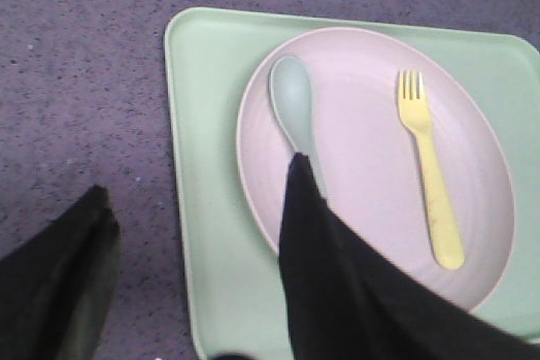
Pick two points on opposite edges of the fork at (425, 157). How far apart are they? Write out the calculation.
Actual size ≈ 16.2 cm
Edge pixels: (404, 70), (452, 268)
Apparent size = √((452 - 404)² + (268 - 70)²) = 204 px
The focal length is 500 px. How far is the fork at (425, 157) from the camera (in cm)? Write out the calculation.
Depth = focal length · actual size / apparent size = 500 · 16.2 / 204 = 39.7 cm
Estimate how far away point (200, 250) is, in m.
0.327
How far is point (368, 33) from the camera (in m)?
0.413
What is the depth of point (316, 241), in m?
0.102
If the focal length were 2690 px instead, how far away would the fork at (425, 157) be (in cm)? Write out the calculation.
Depth = focal length · actual size / apparent size = 2690 · 16.2 / 204 = 213.6 cm
